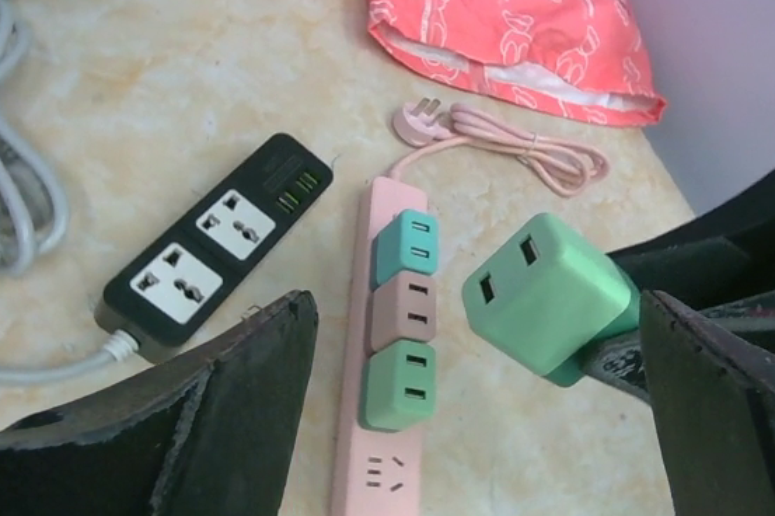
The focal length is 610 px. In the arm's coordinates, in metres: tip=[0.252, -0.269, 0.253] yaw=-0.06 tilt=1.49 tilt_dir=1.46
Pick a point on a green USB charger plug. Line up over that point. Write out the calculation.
Green USB charger plug: at (551, 297)
Where the gripper would land: (221, 485)
Offset right in the image ≈ 0.031 m
Offset up in the image ≈ 0.016 m
Image right, in the arm's axes = (cos(yaw), sin(yaw)) = (cos(-0.06), sin(-0.06)) = (0.998, -0.060)
Image up, in the arm's axes = (-sin(yaw), cos(yaw)) = (0.060, 0.998)
Move = offset right × image right + offset up × image up = 0.031 × (0.998, -0.060) + 0.016 × (0.060, 0.998) = (0.032, 0.014) m
Goal = tip + move = (0.252, -0.269) + (0.032, 0.014) = (0.284, -0.255) m
Distance to move = √(0.032² + 0.014²) = 0.035 m
Lined up before moving (within 0.02 m)? 0.035 ≥ 0.02, so no
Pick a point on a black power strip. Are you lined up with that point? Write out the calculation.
Black power strip: at (167, 290)
Where the gripper would land: (221, 485)
Offset right in the image ≈ -0.056 m
Offset up in the image ≈ 0.083 m
Image right, in the arm's axes = (cos(yaw), sin(yaw)) = (cos(-0.06), sin(-0.06)) = (0.998, -0.060)
Image up, in the arm's axes = (-sin(yaw), cos(yaw)) = (0.060, 0.998)
Move = offset right × image right + offset up × image up = -0.056 × (0.998, -0.060) + 0.083 × (0.060, 0.998) = (-0.051, 0.086) m
Goal = tip + move = (0.252, -0.269) + (-0.051, 0.086) = (0.201, -0.183) m
Distance to move = √((-0.051)² + 0.086²) = 0.100 m
Lined up (within 0.02 m)? 0.100 ≥ 0.02, so no
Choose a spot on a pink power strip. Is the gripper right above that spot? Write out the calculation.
Pink power strip: at (377, 456)
Where the gripper would land: (221, 485)
Offset right in the image ≈ 0.074 m
Offset up in the image ≈ 0.019 m
Image right, in the arm's axes = (cos(yaw), sin(yaw)) = (cos(-0.06), sin(-0.06)) = (0.998, -0.060)
Image up, in the arm's axes = (-sin(yaw), cos(yaw)) = (0.060, 0.998)
Move = offset right × image right + offset up × image up = 0.074 × (0.998, -0.060) + 0.019 × (0.060, 0.998) = (0.075, 0.015) m
Goal = tip + move = (0.252, -0.269) + (0.075, 0.015) = (0.327, -0.254) m
Distance to move = √(0.075² + 0.015²) = 0.076 m
Lined up (within 0.02 m)? 0.076 ≥ 0.02, so no
